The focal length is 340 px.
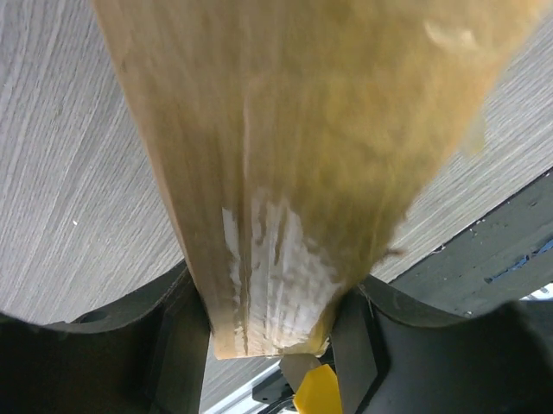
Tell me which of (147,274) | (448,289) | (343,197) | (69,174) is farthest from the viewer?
(448,289)

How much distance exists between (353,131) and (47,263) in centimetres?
25.0

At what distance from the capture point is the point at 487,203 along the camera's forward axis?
221mm

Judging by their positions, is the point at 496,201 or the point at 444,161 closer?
the point at 444,161

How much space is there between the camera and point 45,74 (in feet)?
0.53

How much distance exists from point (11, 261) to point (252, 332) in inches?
8.13

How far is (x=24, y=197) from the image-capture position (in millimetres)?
205

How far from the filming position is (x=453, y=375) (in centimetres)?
4.8

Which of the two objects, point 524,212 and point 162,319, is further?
point 524,212

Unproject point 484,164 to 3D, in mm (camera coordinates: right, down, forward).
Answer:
(124, -27, 201)

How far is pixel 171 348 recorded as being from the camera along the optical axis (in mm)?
84

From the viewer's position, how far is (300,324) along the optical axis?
13.1 centimetres

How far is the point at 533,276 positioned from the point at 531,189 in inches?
3.59

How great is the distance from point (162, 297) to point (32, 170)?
0.16 metres

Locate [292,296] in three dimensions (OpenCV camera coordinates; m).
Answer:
(0.005, 0.030, 0.118)

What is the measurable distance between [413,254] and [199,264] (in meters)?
0.19

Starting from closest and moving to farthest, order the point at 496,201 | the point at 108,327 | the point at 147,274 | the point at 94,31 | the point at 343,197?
the point at 108,327 → the point at 343,197 → the point at 94,31 → the point at 496,201 → the point at 147,274

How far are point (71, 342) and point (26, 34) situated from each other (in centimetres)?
16.4

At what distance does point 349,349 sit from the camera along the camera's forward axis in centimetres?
10.2

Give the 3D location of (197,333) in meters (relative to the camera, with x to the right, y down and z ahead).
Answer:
(-0.026, 0.041, 0.112)

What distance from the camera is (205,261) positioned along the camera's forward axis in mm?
105

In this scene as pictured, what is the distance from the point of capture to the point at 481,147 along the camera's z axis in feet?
0.64

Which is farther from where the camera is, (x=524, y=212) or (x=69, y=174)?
(x=524, y=212)
